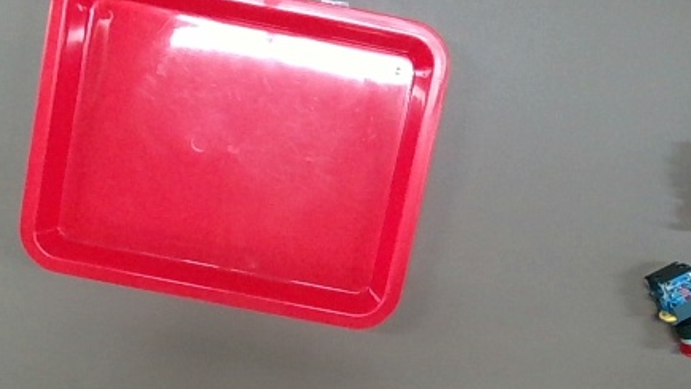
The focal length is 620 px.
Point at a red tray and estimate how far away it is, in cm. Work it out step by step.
Position in the image: (234, 142)
Endpoints: (37, 107), (423, 182)
Size in the image = √((423 − 37)² + (182 − 107)²) = 393 px
True size ≈ 32.5 cm
Depth = focal length × true size / size in the image = 620 × 32.5 / 393 = 51.3 cm
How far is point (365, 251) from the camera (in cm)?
55.1
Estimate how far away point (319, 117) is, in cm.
53.6
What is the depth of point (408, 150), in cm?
52.5
